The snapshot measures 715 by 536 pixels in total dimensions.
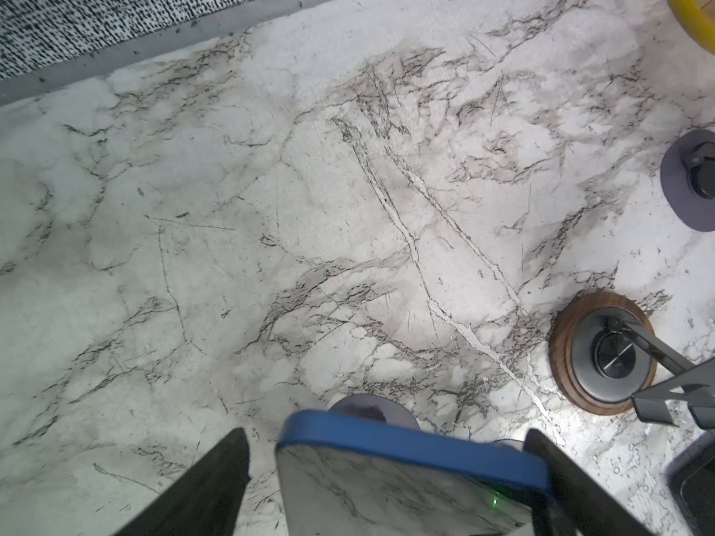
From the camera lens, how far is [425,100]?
0.235m

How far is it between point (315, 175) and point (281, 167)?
0.082 ft

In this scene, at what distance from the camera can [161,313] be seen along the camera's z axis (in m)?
0.219

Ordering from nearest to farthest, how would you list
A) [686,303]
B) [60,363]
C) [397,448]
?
1. [397,448]
2. [60,363]
3. [686,303]

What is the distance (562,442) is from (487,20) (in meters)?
0.327

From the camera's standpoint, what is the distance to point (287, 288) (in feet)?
0.733

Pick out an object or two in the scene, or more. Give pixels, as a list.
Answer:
- blue-cased phone (405,487)

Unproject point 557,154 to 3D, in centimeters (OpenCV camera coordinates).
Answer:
(16.6, -8.8, 23.8)

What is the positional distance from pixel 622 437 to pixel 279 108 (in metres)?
0.366

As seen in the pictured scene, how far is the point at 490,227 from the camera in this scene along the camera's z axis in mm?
232

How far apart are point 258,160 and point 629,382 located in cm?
32.7

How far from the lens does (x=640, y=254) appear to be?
0.776 ft

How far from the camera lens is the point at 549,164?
0.779 feet

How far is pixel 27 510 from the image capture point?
21.0 centimetres

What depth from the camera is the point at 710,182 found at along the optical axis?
235mm

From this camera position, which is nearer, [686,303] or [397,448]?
[397,448]

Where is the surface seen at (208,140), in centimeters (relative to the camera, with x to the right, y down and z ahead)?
(-10.6, -8.5, 22.6)

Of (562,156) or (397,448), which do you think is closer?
(397,448)
